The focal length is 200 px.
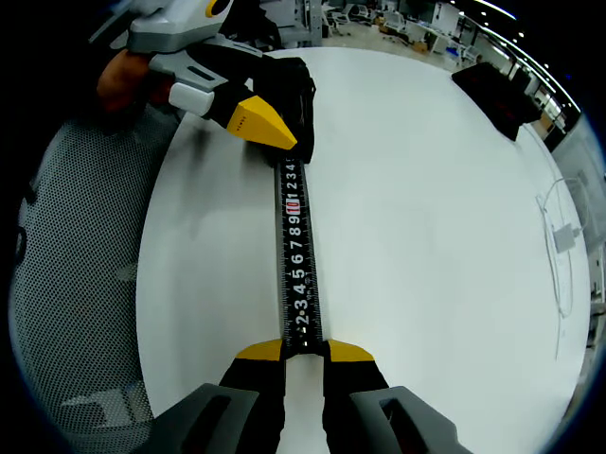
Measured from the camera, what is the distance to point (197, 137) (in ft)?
0.646

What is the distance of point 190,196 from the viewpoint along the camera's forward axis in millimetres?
167

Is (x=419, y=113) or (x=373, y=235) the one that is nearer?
(x=373, y=235)

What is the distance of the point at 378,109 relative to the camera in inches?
7.85

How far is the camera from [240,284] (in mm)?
139

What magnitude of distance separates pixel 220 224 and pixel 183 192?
0.207ft

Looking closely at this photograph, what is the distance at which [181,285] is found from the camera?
0.139m

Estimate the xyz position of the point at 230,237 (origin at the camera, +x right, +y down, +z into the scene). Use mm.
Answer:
(-59, -2, 151)

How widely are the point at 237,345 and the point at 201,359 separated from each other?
3.6 cm

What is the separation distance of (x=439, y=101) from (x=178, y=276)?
17.01 inches

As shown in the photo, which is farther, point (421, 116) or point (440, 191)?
point (421, 116)

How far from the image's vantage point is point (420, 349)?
0.386 feet

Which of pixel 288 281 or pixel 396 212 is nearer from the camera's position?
pixel 288 281

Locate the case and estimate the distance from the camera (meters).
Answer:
(290, 84), 0.116 meters

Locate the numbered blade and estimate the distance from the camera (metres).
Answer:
(297, 273), 0.121 metres

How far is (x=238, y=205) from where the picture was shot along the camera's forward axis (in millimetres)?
160

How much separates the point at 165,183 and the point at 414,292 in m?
0.262

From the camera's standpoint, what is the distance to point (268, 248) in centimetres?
14.7

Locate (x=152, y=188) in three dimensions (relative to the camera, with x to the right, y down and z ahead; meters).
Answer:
(-0.193, -0.066, 0.195)
